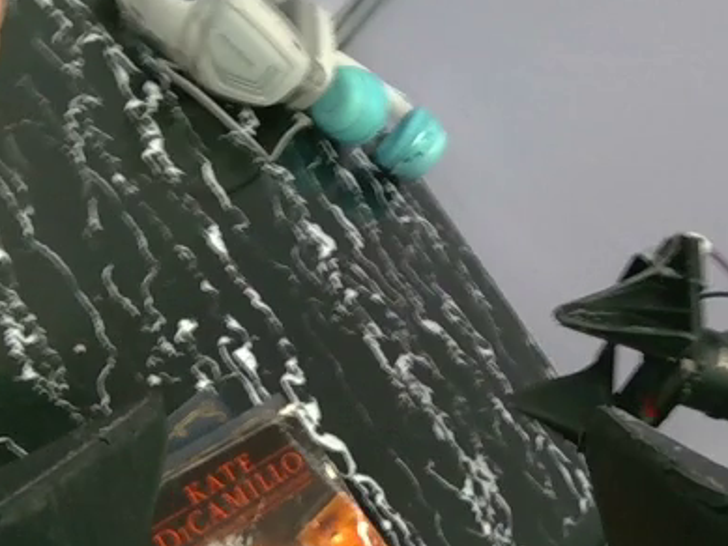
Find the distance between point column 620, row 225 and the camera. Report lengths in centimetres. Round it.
Point column 620, row 225 sits about 86 cm away.
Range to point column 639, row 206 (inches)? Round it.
33 in from the camera.
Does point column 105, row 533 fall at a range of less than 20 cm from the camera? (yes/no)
Yes.
